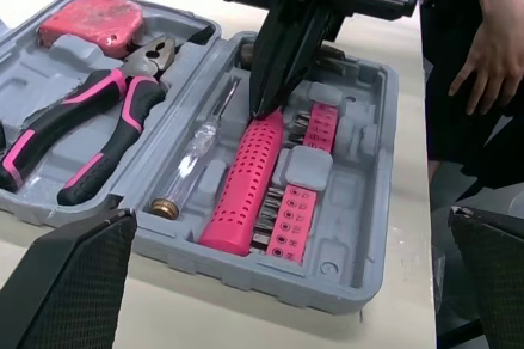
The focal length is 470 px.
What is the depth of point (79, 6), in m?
0.335
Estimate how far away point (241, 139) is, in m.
0.267
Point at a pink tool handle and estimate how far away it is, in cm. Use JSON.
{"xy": [228, 232], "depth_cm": 21.0}
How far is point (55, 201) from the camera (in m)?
0.225
